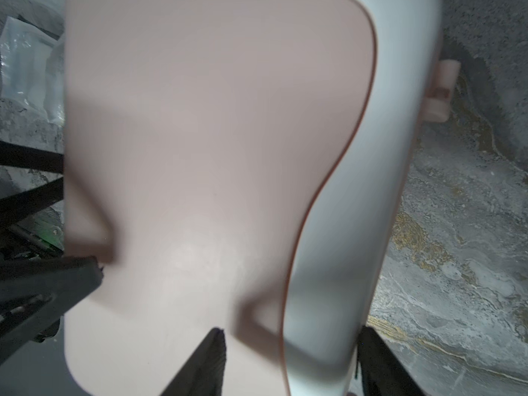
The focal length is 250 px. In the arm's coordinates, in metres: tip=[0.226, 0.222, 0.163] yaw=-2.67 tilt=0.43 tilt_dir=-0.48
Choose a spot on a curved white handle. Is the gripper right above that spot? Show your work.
Curved white handle: at (409, 39)
Spot straight below the gripper: (296, 343)
Error right in the image ≈ 0.031 m
Error up in the image ≈ 0.092 m
Image right, in the arm's axes = (cos(yaw), sin(yaw)) = (cos(-2.67), sin(-2.67)) = (-0.891, -0.454)
Image up, in the arm's axes = (-sin(yaw), cos(yaw)) = (0.454, -0.891)
Move = error right * image right + error up * image up = 0.031 * (-0.891, -0.454) + 0.092 * (0.454, -0.891) = (0.014, -0.096) m
Target = tip + move = (0.226, 0.222) + (0.014, -0.096) = (0.240, 0.126) m
Length of the move = sqrt(0.014^2 + (-0.096)^2) = 0.097 m
Lined up (within 0.02 m)? 0.097 >= 0.02, so no
